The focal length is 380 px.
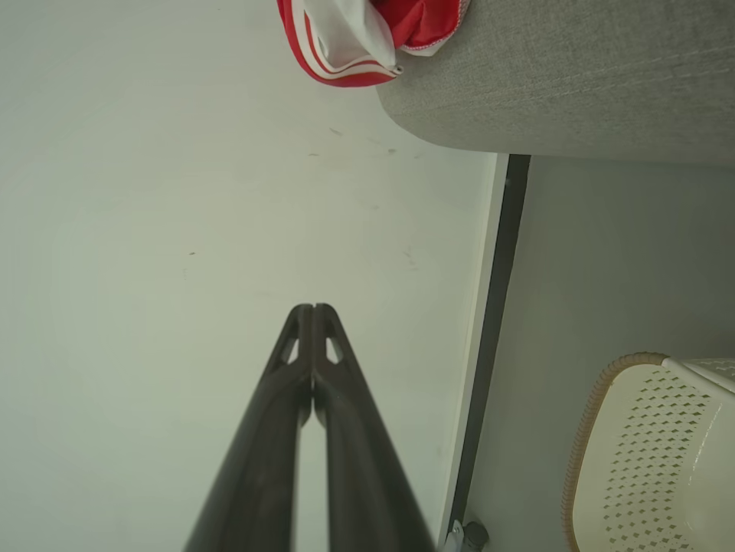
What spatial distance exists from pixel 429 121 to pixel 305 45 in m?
0.167

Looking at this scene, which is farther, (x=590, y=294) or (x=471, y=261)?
(x=471, y=261)

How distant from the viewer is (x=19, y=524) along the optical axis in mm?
708

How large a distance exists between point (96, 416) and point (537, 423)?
859mm

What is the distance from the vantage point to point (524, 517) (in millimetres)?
724

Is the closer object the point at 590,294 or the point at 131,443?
the point at 590,294

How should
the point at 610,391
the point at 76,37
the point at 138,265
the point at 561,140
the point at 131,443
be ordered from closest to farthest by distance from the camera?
1. the point at 561,140
2. the point at 610,391
3. the point at 76,37
4. the point at 138,265
5. the point at 131,443

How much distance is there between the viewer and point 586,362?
0.584 metres

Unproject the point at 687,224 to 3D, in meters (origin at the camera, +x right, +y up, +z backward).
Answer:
(0.363, 0.058, -0.446)

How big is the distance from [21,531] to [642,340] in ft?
4.266

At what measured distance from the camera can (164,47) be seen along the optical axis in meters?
0.494

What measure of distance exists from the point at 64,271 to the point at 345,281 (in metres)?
0.478

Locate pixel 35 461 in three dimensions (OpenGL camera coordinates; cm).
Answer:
(-69.9, -38.8, -66.6)

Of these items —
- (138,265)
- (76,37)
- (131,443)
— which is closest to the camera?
(76,37)

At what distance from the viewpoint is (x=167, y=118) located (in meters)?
0.526

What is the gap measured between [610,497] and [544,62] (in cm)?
49.2

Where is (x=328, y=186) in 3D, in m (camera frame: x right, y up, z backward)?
(-0.062, 0.144, -0.611)

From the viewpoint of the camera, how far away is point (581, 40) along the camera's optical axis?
0.176 meters

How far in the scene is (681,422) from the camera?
41.2 cm

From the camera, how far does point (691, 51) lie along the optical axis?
141 millimetres

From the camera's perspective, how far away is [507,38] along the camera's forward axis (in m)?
0.215

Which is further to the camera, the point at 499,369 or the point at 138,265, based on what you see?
the point at 499,369

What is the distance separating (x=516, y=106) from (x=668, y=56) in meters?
0.107
